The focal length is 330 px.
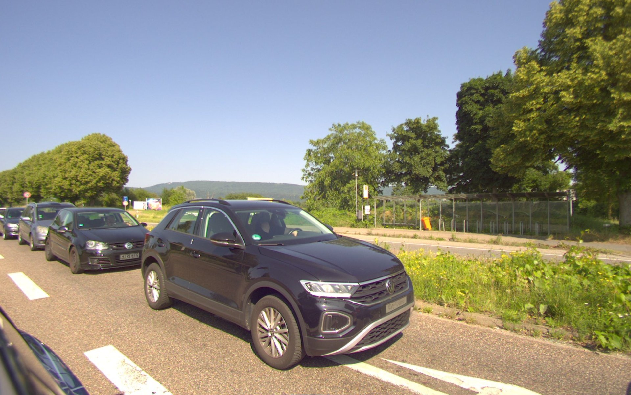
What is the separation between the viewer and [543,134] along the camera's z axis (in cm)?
1827

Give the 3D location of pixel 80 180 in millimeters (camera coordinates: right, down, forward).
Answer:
(-44277, -3033, 63177)

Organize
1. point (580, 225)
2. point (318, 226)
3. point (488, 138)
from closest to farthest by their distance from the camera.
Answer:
1. point (318, 226)
2. point (580, 225)
3. point (488, 138)

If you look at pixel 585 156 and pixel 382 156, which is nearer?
pixel 585 156

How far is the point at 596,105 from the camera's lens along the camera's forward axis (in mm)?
15246

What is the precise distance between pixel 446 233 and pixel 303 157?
19626 mm

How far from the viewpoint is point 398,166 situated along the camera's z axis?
3151 cm

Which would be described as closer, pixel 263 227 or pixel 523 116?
pixel 263 227

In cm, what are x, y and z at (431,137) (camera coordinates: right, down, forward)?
(1129, -536, 3058)

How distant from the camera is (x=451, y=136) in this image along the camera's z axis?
34.6m

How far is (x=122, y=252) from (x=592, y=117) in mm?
19280

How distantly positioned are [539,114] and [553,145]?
194 centimetres

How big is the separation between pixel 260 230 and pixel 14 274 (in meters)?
6.51

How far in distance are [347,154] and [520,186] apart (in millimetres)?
15273

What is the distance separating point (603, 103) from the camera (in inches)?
584

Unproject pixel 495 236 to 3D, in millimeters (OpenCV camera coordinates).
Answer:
(10836, 2309, 19262)

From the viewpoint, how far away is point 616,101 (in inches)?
539

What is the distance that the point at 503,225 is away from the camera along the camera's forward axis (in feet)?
72.0

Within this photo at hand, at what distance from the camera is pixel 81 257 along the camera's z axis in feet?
23.6

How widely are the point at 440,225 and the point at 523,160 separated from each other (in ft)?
23.5

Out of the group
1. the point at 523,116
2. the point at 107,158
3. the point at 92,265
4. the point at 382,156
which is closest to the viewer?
the point at 92,265

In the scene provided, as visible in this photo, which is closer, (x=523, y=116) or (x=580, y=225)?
(x=523, y=116)

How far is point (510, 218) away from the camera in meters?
25.3
